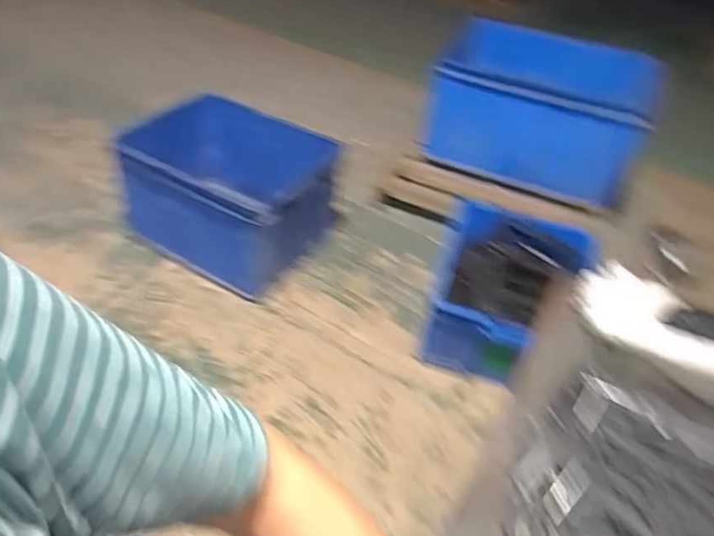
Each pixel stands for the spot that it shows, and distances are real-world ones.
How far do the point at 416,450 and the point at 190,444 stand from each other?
116.7 cm

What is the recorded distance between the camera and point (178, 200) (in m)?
1.516

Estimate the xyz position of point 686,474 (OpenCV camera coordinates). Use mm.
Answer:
(295, 188, 527)

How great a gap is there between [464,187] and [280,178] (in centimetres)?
71.1

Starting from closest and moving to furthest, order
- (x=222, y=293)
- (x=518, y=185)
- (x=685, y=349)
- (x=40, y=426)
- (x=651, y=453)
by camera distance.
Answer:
(x=40, y=426) < (x=651, y=453) < (x=685, y=349) < (x=222, y=293) < (x=518, y=185)

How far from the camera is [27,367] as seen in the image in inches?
7.55

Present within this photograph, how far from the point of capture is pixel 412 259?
1.927m

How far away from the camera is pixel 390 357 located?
1584 millimetres

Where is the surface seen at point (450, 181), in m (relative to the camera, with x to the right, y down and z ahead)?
(0.337, -0.315, 2.139)

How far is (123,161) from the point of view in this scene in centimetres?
158.9

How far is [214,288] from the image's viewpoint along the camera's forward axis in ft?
5.541

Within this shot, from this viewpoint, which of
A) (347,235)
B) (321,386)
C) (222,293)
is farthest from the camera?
(347,235)

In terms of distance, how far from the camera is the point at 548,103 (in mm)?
1958

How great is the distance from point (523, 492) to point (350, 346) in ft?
3.616

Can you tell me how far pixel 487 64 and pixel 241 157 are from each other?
91.2 cm

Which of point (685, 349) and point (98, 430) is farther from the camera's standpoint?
point (685, 349)

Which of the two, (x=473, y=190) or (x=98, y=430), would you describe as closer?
(x=98, y=430)

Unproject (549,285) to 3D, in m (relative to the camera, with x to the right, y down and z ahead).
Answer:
(0.523, 0.053, 1.609)

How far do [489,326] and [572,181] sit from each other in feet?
3.191

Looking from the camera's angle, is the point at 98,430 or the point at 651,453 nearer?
the point at 98,430

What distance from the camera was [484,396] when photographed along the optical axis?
1480 millimetres

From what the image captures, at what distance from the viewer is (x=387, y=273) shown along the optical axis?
6.150 ft

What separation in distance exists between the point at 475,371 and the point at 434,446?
0.856 feet
